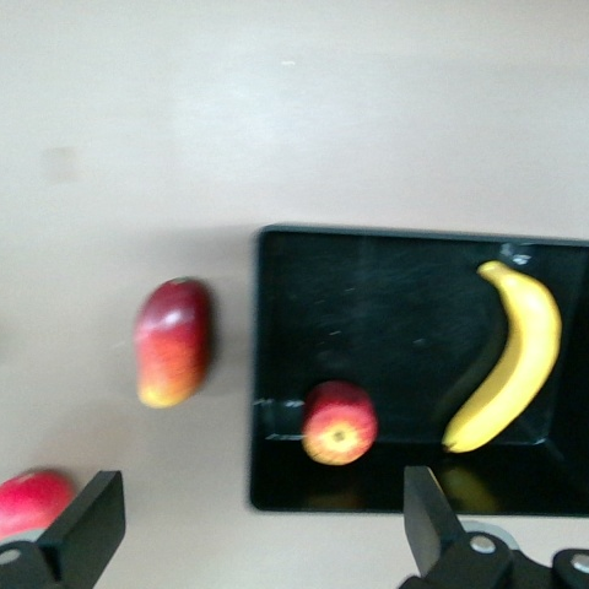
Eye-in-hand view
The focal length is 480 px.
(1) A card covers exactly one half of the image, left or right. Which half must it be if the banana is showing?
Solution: left
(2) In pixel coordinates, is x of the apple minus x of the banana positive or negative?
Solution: negative
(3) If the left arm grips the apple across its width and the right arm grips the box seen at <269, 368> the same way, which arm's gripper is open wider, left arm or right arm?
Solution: right arm
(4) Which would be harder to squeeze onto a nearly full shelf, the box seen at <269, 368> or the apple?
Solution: the box
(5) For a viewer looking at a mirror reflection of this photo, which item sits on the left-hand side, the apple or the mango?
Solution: the apple
